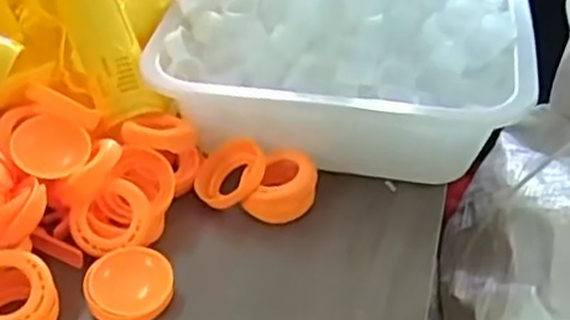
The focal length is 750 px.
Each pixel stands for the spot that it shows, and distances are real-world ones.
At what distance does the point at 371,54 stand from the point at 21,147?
0.860 feet

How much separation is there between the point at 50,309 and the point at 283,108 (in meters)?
0.214

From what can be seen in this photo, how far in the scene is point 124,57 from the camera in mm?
596

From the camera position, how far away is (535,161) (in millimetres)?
698

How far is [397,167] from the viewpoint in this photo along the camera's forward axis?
584mm

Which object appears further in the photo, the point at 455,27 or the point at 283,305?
the point at 455,27

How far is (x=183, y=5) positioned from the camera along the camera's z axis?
0.644 metres

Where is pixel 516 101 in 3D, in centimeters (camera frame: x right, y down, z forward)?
(16.0, -4.0, 53.9)

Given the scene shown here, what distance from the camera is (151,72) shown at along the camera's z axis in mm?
578

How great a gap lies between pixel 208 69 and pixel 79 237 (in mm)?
170

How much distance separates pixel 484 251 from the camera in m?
0.621

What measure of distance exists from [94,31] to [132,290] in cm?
22.6

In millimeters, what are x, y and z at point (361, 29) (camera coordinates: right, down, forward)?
(58, -99, 578)

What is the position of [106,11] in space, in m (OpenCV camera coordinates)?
(-0.145, -0.121, 0.606)

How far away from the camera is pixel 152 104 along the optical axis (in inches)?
23.31

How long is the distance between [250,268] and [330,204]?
3.53 inches

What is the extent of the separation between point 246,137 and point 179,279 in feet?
0.428

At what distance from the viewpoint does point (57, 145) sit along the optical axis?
520 millimetres

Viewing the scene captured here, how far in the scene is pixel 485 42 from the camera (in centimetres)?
60.5

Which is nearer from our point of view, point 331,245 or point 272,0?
point 331,245

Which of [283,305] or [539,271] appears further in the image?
[539,271]
